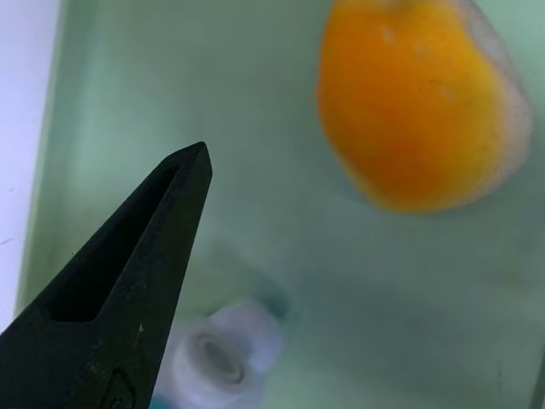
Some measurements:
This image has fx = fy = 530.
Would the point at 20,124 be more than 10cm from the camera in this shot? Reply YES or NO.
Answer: YES
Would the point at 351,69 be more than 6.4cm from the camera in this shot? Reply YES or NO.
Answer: YES
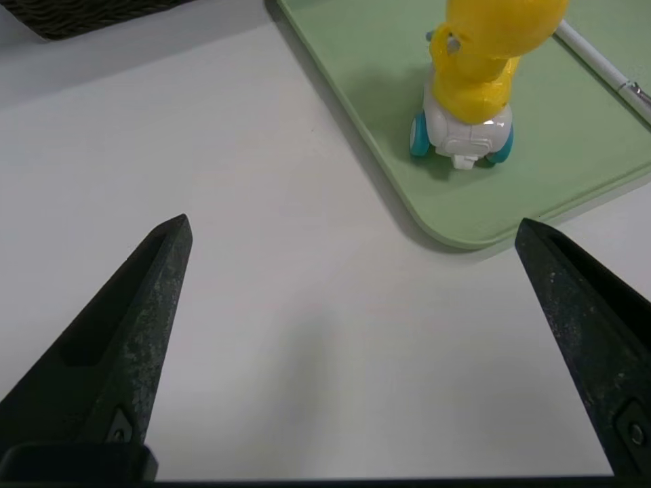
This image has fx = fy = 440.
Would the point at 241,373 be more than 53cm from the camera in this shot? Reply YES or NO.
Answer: NO
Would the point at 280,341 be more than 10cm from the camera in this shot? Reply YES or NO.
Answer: YES
